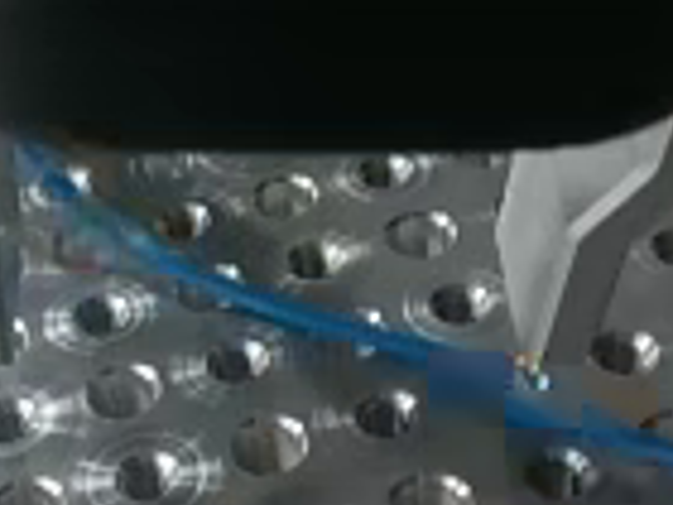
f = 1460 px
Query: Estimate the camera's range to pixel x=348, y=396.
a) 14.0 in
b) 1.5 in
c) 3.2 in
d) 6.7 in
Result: d)
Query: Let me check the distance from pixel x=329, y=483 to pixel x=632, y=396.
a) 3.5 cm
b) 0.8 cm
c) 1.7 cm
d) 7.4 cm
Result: a)
